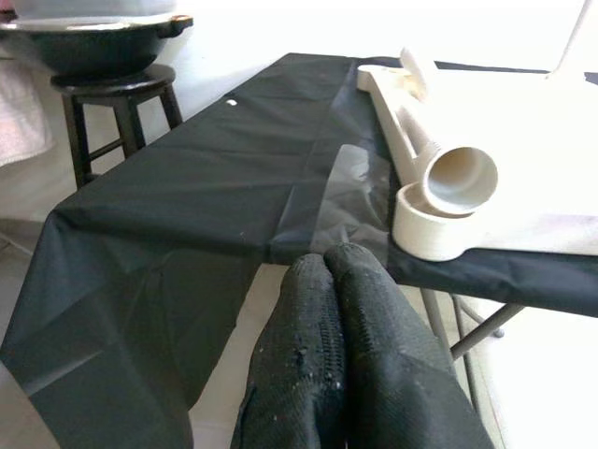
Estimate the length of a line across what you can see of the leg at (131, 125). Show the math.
Physical size ≈ 5.0 cm
Edges: (119, 128), (141, 123)
Size in pixels = √((141 - 119)² + (128 - 123)²) = 23 px
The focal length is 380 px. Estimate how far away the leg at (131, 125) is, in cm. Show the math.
Depth = focal length × physical size / size in pixels = 380 × 5.0 / 23 = 82.6 cm
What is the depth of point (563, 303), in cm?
25.9
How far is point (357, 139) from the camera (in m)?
0.45
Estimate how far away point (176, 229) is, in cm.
28.8
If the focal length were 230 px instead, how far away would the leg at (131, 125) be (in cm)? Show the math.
Depth = focal length × physical size / size in pixels = 230 × 5.0 / 23 = 50.0 cm
